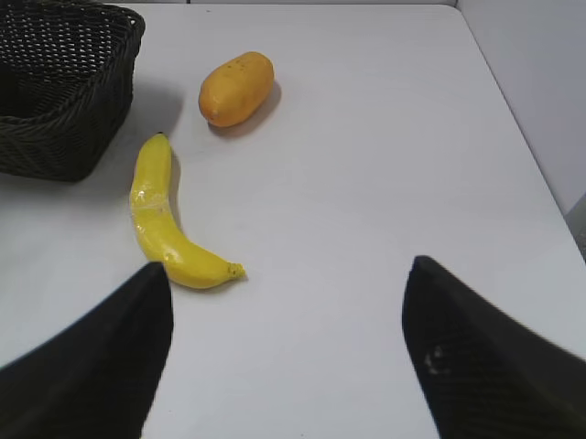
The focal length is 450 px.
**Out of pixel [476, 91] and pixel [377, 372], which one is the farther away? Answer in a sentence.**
Pixel [476, 91] sits farther back.

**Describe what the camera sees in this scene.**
A few items sit on a plain white tabletop, including a yellow banana and an orange-brown, oval object that may be a fruit. Part of a dark basket shows at the upper left. Two dark, blurry gripper fingers reach in from the bottom of the view.

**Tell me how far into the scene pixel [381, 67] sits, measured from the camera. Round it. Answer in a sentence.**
Its depth is about 20 inches.

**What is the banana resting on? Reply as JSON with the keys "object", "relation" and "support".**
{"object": "banana", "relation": "on", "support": "white tabletop"}

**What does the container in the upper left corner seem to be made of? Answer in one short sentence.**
It seems to be made of a dark woven material, such as wicker or plastic.

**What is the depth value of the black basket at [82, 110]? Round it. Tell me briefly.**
Roughly 13 inches.

